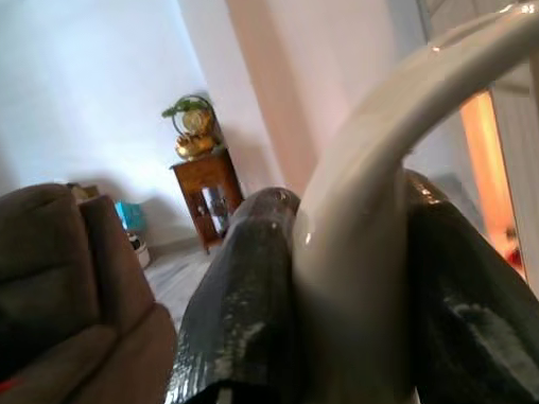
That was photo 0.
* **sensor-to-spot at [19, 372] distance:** 0.95 m
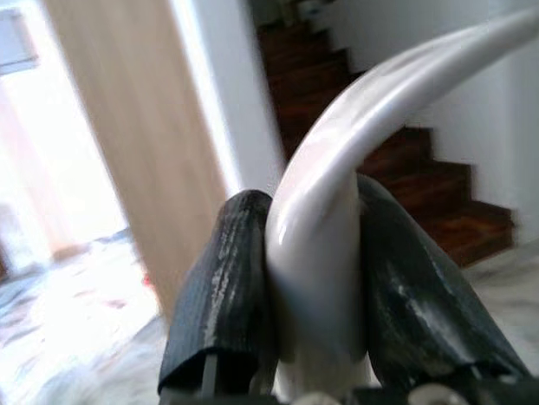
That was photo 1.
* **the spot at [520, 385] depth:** 0.09 m
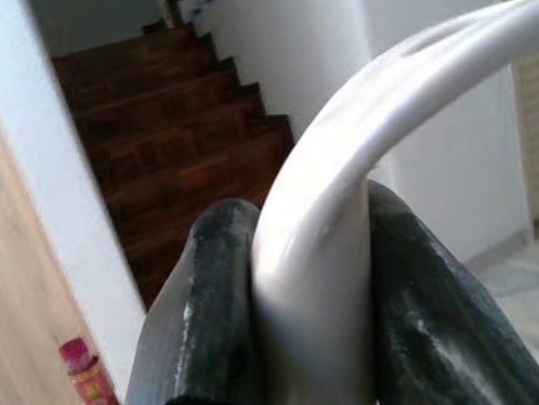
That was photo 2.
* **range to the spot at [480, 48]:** 0.10 m
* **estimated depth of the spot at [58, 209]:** 0.93 m
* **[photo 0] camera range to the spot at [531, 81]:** 0.81 m
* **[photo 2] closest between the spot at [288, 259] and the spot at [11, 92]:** the spot at [288, 259]
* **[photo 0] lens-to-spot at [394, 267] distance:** 0.06 m
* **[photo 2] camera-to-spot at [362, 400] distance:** 0.07 m
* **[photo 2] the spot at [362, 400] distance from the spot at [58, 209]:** 0.98 m
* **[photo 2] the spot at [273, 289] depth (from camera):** 0.06 m
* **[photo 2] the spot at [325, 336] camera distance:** 0.06 m
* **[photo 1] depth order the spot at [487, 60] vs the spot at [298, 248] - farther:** the spot at [487, 60]
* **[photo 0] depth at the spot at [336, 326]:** 0.07 m
